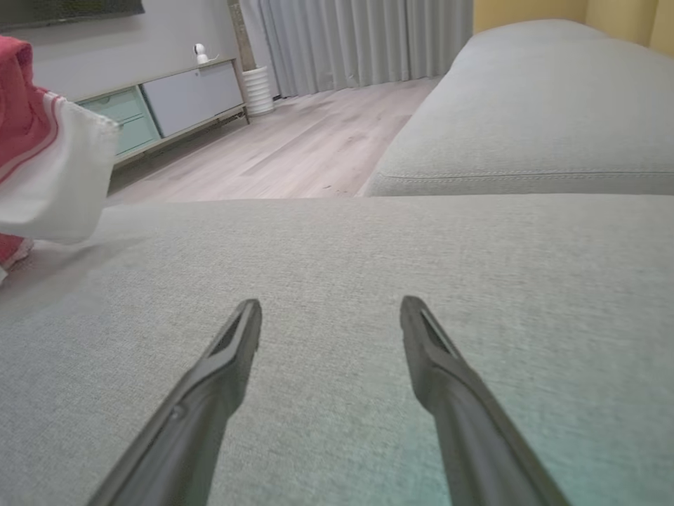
For the point at (19,18) versus the point at (402,38), closer to the camera is the point at (19,18).
The range from the camera to the point at (533,321) is 6.3 inches.
Comparing how far the point at (162,458) and the point at (663,265) are from the camera, the nearer is the point at (162,458).
Looking through the camera, the point at (340,412) is about 5.4 inches away.
From the lens, the point at (181,239) is about 12.7 inches away.
